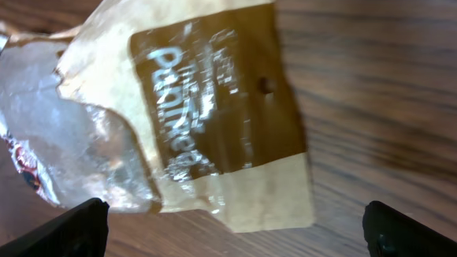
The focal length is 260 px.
Q1. Is the target, the packet @ (169, 61), left or right of where the fingers are? Format: JSON
A1. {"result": "left"}

Q2. With 0.09 m more along my pointing direction, would I still be short of the packet @ (169, 61)? Format: JSON
A2. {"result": false}

